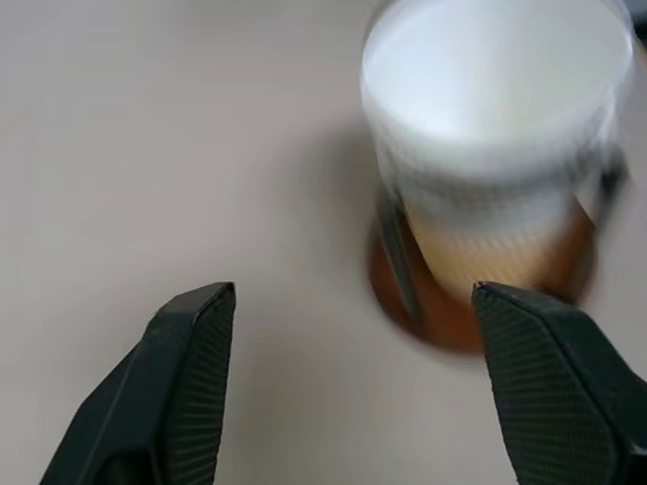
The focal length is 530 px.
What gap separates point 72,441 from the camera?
0.059 metres

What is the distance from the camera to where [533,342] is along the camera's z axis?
0.078 m

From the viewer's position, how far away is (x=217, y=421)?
81mm

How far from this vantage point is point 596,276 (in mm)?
223

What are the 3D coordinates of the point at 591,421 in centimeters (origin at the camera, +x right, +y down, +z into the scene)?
(3.2, 2.1, 6.4)

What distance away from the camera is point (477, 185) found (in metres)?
0.160

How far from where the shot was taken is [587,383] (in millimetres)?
66

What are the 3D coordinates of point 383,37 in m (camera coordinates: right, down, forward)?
(0.019, -0.064, 0.168)

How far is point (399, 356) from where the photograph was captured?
0.211 m

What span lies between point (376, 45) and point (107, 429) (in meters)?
0.143

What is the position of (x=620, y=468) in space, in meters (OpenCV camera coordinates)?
(0.033, 0.025, 0.060)

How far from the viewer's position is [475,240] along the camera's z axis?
0.179m

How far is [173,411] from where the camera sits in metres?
0.062
